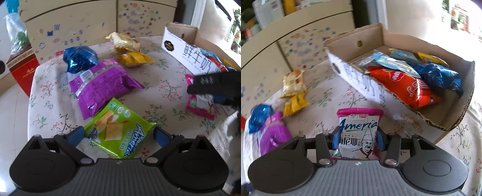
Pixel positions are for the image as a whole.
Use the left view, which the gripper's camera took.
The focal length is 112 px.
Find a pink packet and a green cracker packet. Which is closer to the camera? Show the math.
Pink packet: at (199, 104), depth ≈ 16.2 cm
Green cracker packet: at (120, 132), depth ≈ 13.8 cm
Comparison: 13.8 < 16.2
Closer: green cracker packet
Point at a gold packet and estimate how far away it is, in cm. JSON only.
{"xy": [124, 40], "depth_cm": 24.9}
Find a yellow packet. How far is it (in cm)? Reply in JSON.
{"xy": [135, 59], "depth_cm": 22.4}
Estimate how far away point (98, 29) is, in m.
0.28
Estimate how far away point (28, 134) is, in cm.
14.7
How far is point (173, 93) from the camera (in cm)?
19.5
